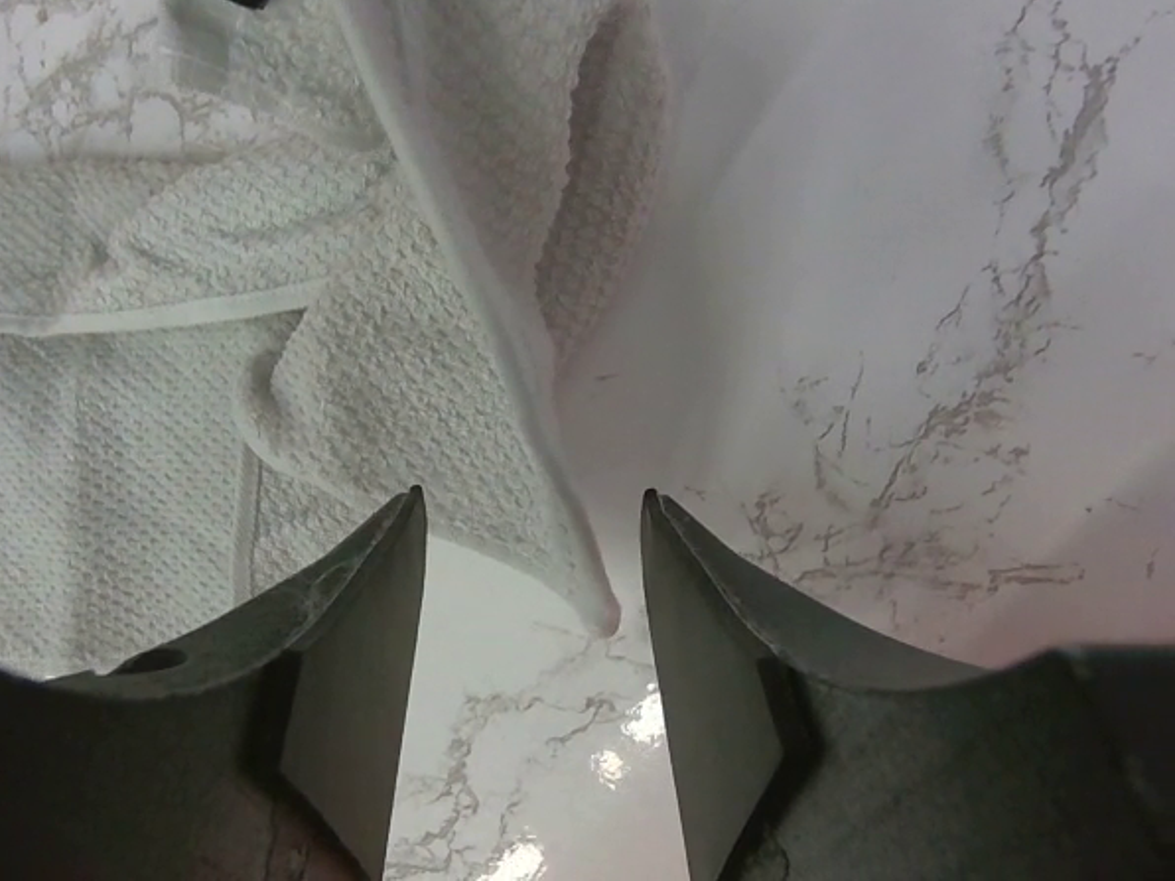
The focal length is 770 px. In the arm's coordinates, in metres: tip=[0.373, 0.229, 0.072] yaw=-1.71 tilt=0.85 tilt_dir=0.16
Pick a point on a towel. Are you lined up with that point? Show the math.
Towel: at (186, 363)
Where the gripper would land if lowered straight down: (572, 492)
Offset right in the image ≈ -0.142 m
Offset up in the image ≈ 0.031 m
Image right, in the arm's axes = (cos(yaw), sin(yaw)) = (cos(-1.71), sin(-1.71)) = (-0.139, -0.990)
Image up, in the arm's axes = (-sin(yaw), cos(yaw)) = (0.990, -0.139)
Move = offset right × image right + offset up × image up = -0.142 × (-0.139, -0.990) + 0.031 × (0.990, -0.139) = (0.050, 0.136) m
New position = tip + move = (0.373, 0.229) + (0.050, 0.136) = (0.423, 0.365) m
Distance to move = √(0.050² + 0.136²) = 0.145 m
Lined up (within 0.02 m)? 0.145 ≥ 0.02, so no
